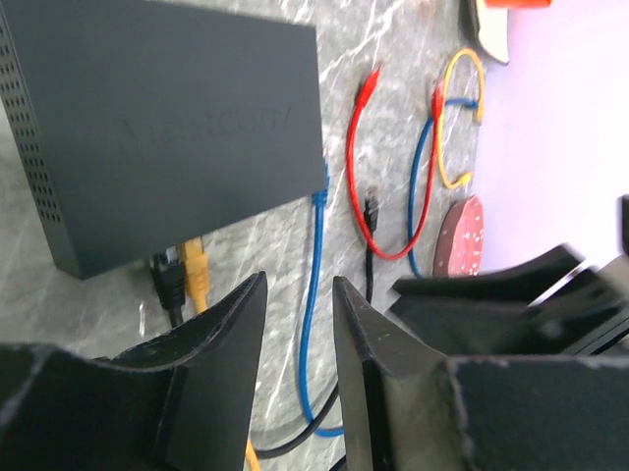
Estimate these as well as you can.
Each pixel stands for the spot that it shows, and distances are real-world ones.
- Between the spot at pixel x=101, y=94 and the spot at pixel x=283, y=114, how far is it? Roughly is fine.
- 100 millimetres.
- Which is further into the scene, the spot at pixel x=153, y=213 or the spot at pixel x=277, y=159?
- The spot at pixel x=277, y=159.
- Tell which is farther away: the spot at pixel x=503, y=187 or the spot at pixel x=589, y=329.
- The spot at pixel x=503, y=187.
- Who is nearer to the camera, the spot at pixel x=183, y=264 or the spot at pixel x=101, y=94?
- The spot at pixel x=101, y=94.
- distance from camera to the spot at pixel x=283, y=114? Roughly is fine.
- 215 millimetres.
